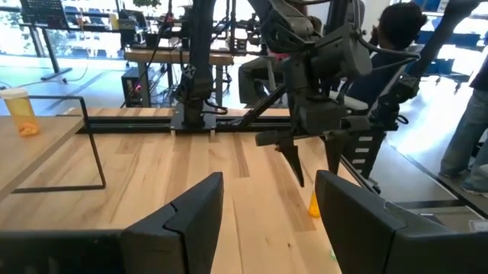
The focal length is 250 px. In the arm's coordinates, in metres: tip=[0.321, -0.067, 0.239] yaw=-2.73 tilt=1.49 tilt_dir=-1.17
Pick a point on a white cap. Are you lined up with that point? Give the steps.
White cap: pixel (11, 93)
Spot straight below the gripper: below the image
Error right in the image ≈ -0.302 m
Error up in the image ≈ 0.209 m
Image right, in the arm's axes = (cos(yaw), sin(yaw)) = (cos(-2.73), sin(-2.73)) = (-0.916, -0.400)
Image up, in the arm's axes = (-sin(yaw), cos(yaw)) = (0.400, -0.916)
Move = error right * image right + error up * image up = -0.302 * (-0.916, -0.400) + 0.209 * (0.400, -0.916) = (0.360, -0.071) m
New position = tip + move = (0.321, -0.067) + (0.360, -0.071) = (0.681, -0.138) m
Distance to move = sqrt(0.360^2 + (-0.071)^2) = 0.367 m
Lined up (within 0.02 m)? 0.367 >= 0.02, so no
